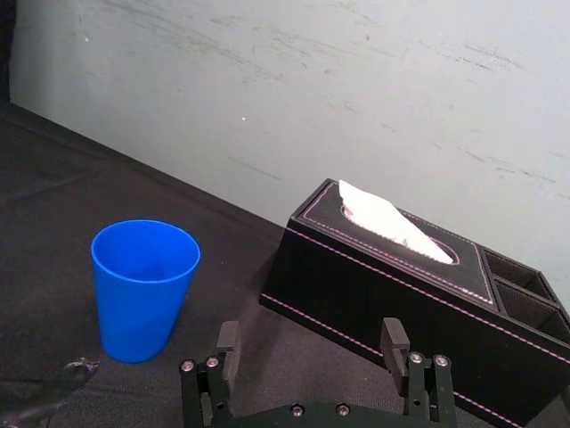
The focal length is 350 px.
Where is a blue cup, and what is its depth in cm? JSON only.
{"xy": [145, 259], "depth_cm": 25.1}
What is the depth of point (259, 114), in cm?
67.5
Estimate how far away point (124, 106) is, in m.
0.773
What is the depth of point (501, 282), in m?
0.338
